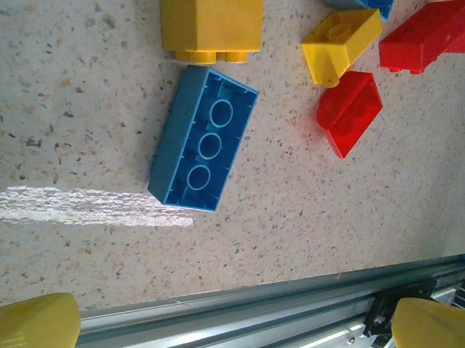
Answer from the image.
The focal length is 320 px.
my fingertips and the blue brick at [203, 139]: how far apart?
8.8 centimeters
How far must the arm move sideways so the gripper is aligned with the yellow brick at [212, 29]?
0.9 centimeters left
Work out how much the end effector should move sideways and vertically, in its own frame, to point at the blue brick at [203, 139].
1.6 centimeters left, then 2.7 centimeters up
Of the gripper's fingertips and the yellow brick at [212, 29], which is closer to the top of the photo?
The yellow brick at [212, 29]
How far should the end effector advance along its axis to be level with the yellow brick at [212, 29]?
6.7 centimeters
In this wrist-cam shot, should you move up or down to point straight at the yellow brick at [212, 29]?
Up
